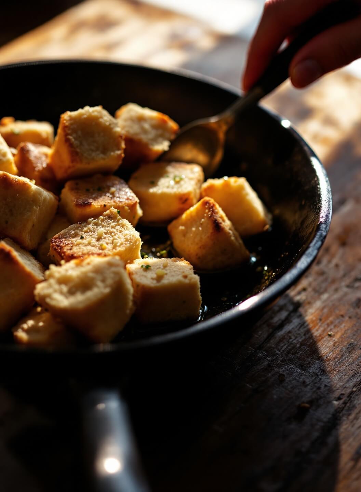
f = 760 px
Operator: What's the distance to the bread cube at x=89, y=296 from the camera position in mm? No need to be exact.
Robot: Approx. 282 millimeters
Operator: I'd like to know the distance between the bread cube at x=89, y=296 and the surface at x=334, y=419. (Unit: mm) No need to be exact.
Robot: Approx. 110 millimeters
Operator: Which one is farther, camera-wise: the surface at x=17, y=306 or the surface at x=41, y=165?
Robot: The surface at x=41, y=165
Operator: Does the surface at x=334, y=419 lie beyond 520 millimeters of the camera? Write 1 for yes and 0 for no.
Robot: 0
Operator: Where along the depth axis is the surface at x=10, y=301, counting from the camera in mm? No need to be exact.
Robot: Approx. 294 millimeters
Operator: Between the surface at x=17, y=306 and the surface at x=41, y=165, how far is it in mm? No need to be exact.
Robot: Approx. 83 millimeters
